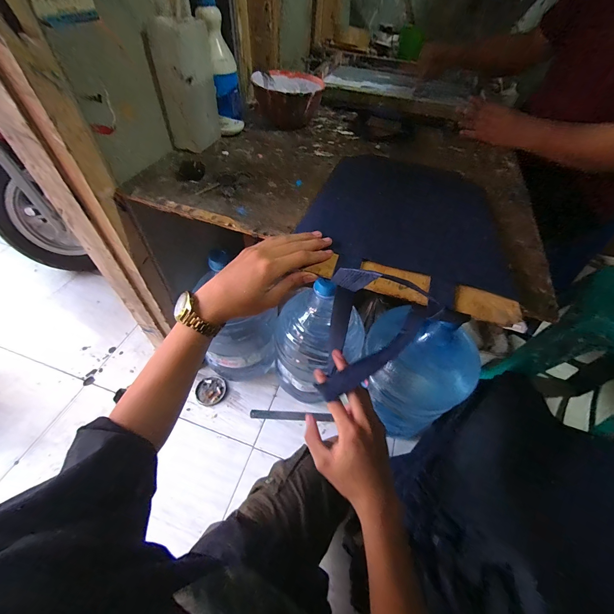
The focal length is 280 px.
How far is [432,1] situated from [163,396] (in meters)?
2.190

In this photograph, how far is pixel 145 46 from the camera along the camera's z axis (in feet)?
1.520

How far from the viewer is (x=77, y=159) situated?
1.377 feet

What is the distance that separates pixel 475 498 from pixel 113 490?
556 mm

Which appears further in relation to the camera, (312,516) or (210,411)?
(210,411)

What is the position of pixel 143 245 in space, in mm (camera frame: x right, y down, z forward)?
(-345, -130, 597)

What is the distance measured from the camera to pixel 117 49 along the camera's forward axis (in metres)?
0.430

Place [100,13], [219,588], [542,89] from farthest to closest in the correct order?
[542,89] > [100,13] > [219,588]

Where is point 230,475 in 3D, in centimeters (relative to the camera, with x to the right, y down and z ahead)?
(-20.8, 45.7, 76.7)

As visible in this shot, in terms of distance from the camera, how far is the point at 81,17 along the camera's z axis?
366 millimetres

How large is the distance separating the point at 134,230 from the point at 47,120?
20.6cm

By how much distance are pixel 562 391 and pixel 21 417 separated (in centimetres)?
179.6

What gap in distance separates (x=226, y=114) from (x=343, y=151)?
0.268 metres

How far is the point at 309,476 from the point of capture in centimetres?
63.0

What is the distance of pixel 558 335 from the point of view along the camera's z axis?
0.698 meters

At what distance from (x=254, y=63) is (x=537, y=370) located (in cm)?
121.6

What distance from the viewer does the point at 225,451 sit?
30.90 inches

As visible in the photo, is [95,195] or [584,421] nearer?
[95,195]

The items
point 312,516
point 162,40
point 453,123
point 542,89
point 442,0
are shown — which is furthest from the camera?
point 442,0

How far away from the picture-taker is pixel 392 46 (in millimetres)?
1140

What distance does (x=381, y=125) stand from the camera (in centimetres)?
73.6

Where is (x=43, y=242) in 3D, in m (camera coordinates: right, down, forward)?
(-1.050, -0.258, 1.123)

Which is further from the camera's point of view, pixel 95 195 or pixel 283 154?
pixel 283 154
